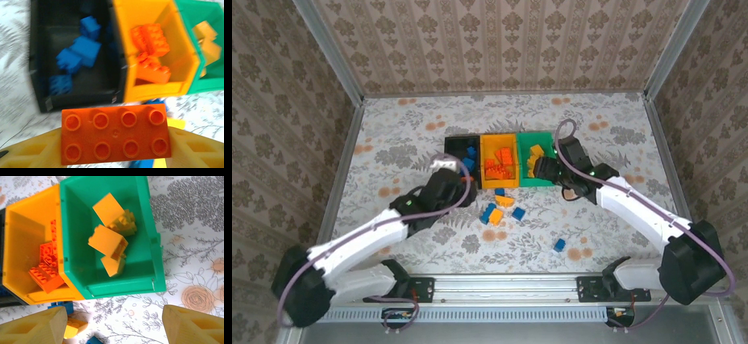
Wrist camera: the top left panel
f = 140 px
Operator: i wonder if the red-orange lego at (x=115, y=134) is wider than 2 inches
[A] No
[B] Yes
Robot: [A] No
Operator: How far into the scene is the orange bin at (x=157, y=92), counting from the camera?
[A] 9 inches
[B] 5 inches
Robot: [A] 9 inches
